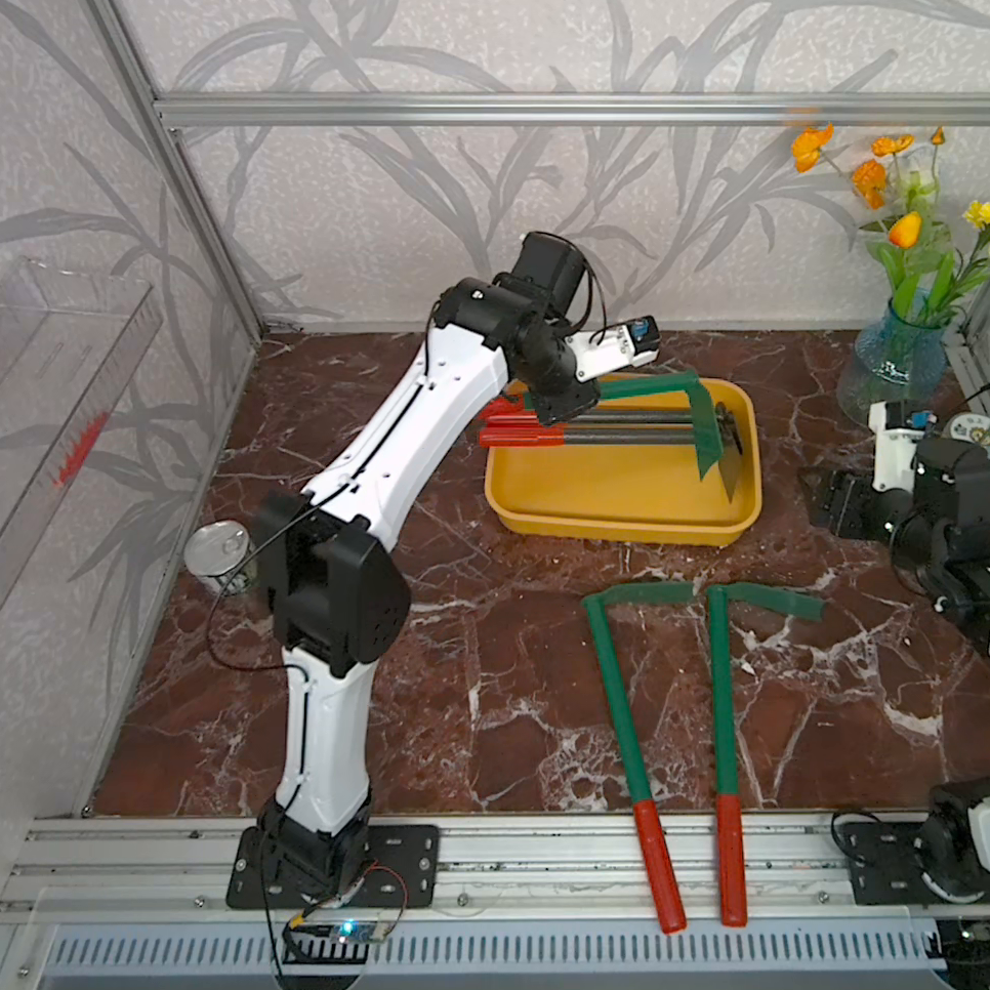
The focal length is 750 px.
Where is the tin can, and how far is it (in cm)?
(220, 552), 91.9 cm
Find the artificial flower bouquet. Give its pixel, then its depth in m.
(929, 270), 0.958 m
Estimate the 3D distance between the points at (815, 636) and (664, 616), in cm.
18.2
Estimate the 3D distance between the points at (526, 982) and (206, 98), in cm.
103.8
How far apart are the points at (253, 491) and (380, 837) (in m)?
0.49
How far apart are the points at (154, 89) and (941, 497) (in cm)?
100.7
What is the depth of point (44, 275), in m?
0.78
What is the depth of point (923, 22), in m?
0.91
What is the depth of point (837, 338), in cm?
123.6
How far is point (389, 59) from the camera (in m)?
0.94
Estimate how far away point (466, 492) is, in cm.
103.9
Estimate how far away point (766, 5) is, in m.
0.89
